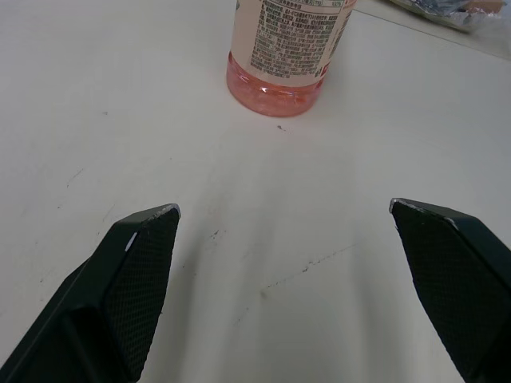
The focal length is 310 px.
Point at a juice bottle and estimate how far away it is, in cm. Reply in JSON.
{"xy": [284, 39], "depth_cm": 15.4}
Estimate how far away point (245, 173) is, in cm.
16.3
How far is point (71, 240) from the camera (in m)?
0.13
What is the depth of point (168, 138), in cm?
16.6
